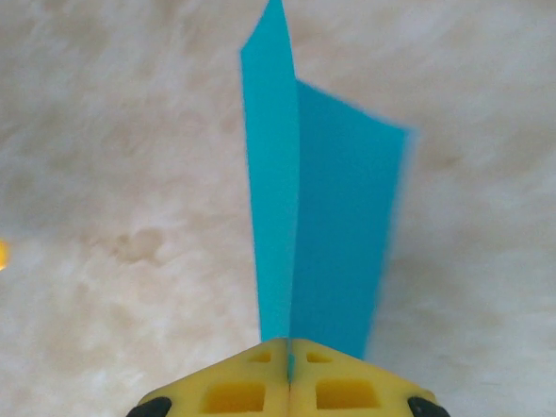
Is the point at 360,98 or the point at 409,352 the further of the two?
the point at 360,98

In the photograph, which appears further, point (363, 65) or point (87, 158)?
point (87, 158)

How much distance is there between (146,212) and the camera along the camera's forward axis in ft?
0.915

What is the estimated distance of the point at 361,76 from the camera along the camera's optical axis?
256mm

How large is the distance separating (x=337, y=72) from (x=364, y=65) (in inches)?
0.73

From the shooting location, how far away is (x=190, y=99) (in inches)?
11.50

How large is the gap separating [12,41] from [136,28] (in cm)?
14.4

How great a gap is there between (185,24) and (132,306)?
230 millimetres

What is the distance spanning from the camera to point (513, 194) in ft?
0.695

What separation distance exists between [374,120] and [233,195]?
10.9 centimetres

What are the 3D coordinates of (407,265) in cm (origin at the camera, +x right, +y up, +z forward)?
(7.7, -3.4, 21.9)

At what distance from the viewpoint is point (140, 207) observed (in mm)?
281

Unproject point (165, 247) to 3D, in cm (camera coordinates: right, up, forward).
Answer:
(-8.1, -2.8, 26.7)

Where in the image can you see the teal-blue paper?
[313,233]

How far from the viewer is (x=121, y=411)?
0.811ft

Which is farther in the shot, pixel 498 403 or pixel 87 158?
pixel 87 158

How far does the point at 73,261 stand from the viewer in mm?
287

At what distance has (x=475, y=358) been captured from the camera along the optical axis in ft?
0.649
